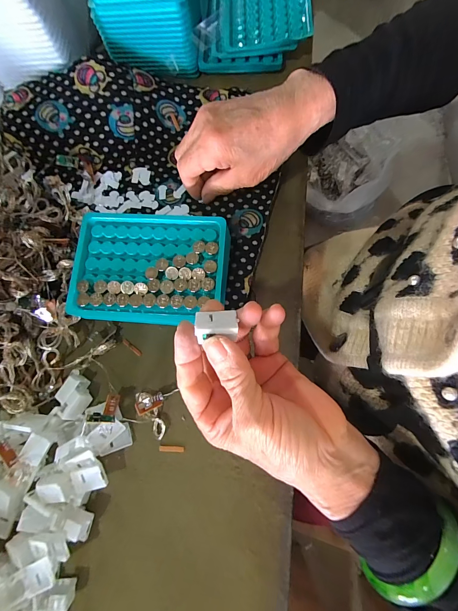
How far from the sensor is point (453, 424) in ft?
0.579

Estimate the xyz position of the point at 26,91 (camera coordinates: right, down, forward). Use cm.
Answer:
(-20.8, -21.9, 30.0)

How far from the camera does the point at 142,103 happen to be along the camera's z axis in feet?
0.995

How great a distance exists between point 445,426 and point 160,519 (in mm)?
228

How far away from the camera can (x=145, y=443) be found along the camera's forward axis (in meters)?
0.260

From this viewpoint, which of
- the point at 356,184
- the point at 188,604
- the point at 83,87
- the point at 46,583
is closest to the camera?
the point at 46,583

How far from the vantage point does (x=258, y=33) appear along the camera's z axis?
0.325m

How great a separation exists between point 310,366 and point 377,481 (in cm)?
28.5

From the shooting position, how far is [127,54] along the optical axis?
323 millimetres

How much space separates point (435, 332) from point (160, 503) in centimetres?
25.0

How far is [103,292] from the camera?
0.816 feet

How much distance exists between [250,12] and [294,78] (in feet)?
0.595

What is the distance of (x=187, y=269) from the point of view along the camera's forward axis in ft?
0.813

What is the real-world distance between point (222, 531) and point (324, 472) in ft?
0.414

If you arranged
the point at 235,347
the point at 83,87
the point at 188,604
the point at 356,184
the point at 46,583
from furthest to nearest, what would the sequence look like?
the point at 356,184 → the point at 83,87 → the point at 188,604 → the point at 46,583 → the point at 235,347

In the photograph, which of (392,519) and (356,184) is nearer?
(392,519)

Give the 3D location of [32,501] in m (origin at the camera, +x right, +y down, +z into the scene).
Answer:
(-0.158, 0.157, 0.235)

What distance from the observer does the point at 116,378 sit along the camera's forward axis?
27.1cm

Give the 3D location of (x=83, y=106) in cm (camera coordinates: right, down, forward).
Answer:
(-14.6, -19.9, 29.4)

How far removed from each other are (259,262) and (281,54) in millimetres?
246

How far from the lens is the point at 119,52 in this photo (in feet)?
1.051

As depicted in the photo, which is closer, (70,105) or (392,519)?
(392,519)

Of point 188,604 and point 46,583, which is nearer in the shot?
point 46,583
